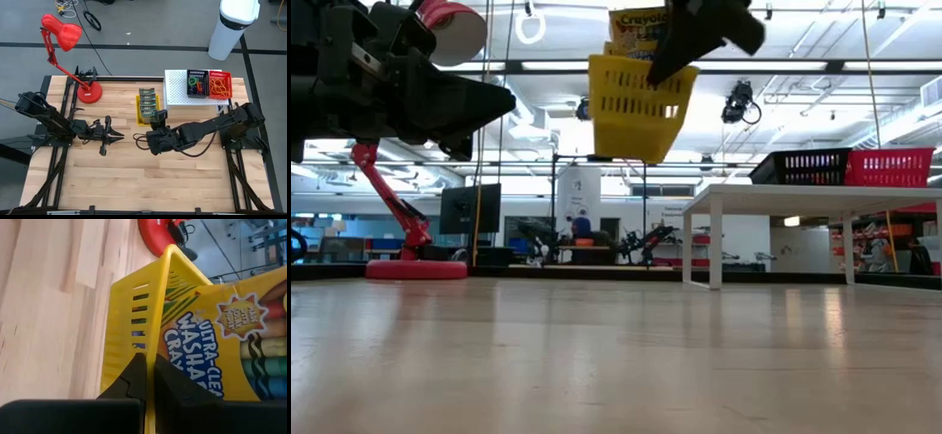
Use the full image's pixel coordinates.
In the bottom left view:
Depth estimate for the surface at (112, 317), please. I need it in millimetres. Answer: 136 millimetres
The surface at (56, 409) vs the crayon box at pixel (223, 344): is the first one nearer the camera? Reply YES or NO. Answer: YES
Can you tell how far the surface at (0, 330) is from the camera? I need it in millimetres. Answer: 227 millimetres
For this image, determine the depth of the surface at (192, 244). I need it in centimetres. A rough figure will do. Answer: 280 centimetres
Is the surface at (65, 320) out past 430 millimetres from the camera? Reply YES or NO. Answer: NO
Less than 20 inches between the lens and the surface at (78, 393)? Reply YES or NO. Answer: YES
